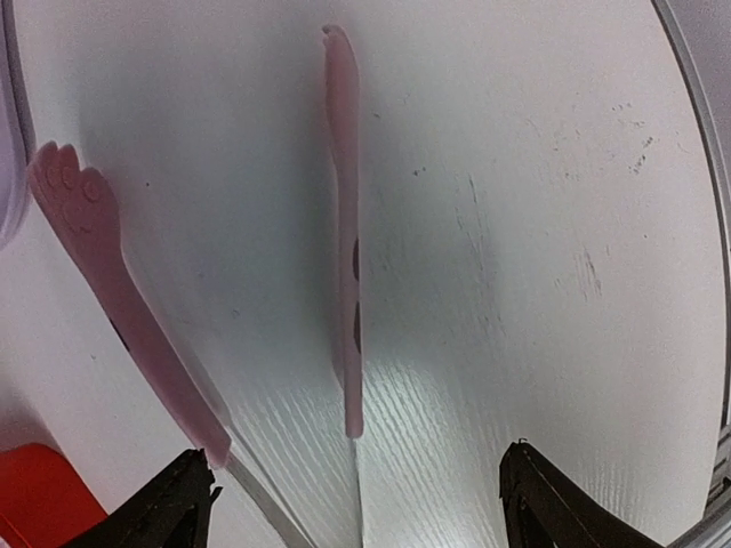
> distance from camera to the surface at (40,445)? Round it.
around 6 inches
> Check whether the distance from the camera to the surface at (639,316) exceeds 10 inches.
nope
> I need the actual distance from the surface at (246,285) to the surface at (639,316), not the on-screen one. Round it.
around 7 inches
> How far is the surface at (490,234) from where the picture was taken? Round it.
around 5 inches
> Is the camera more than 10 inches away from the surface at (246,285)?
nope
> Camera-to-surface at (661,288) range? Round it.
around 6 inches
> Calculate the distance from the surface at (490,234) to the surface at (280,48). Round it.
around 4 inches
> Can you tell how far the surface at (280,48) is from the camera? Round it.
around 5 inches
